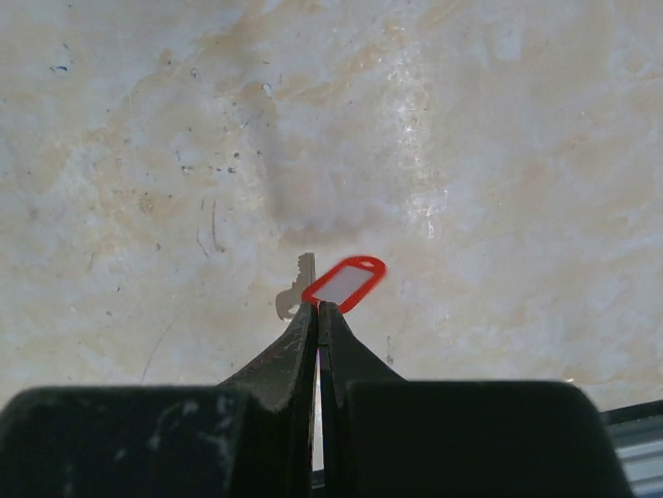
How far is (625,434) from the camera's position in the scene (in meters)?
0.298

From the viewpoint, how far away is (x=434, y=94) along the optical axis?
17.8 cm

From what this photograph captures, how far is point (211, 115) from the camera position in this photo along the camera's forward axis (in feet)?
0.576

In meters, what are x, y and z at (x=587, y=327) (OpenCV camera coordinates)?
(0.154, 0.045, 0.242)

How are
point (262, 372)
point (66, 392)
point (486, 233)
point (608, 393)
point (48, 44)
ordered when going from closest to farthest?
1. point (66, 392)
2. point (262, 372)
3. point (48, 44)
4. point (486, 233)
5. point (608, 393)

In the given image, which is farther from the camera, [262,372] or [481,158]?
[481,158]

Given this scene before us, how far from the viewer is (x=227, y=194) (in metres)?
0.191

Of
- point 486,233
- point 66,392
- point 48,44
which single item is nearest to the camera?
point 66,392

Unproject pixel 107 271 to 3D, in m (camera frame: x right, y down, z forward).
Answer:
(-0.113, 0.010, 0.204)

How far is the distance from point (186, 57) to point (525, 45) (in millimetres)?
143

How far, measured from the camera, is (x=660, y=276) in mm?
229

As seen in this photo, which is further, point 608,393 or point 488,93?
point 608,393

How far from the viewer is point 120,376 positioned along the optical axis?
9.21 inches

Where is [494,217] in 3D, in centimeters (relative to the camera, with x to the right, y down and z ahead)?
(8.3, -1.8, 20.6)

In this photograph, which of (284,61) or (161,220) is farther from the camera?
(161,220)

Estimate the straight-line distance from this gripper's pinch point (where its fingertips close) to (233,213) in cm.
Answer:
7.5

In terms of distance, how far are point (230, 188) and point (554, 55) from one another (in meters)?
0.155

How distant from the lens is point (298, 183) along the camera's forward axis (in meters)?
0.191

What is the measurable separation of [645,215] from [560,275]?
5.1 centimetres

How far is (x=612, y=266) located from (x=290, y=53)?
8.01 inches

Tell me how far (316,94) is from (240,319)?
0.122 m

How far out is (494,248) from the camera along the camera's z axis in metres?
0.214

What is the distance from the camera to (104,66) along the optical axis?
6.47 inches

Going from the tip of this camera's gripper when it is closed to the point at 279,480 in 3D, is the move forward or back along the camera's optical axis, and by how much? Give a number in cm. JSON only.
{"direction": "back", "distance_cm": 10.1}

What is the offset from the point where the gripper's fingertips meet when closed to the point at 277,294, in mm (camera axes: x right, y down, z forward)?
(-25, 2, 68)

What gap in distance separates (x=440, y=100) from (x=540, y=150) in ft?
0.184

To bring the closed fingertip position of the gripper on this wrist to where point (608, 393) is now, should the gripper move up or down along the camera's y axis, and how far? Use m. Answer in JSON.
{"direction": "down", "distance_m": 0.074}
